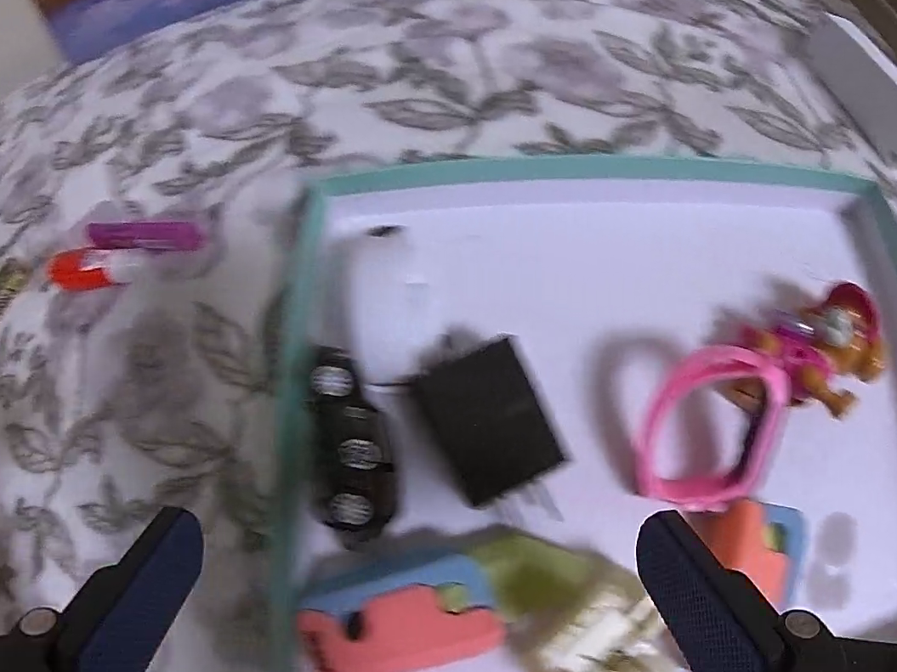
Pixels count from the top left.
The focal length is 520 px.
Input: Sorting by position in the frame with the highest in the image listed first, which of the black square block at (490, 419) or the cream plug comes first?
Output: the black square block
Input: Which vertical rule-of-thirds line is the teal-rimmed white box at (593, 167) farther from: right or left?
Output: left
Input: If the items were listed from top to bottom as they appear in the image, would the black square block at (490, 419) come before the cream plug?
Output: yes
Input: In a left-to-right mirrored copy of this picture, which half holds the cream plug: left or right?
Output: left
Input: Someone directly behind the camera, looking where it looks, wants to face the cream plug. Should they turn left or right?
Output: right
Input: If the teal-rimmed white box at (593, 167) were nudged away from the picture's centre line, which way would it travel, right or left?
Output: right
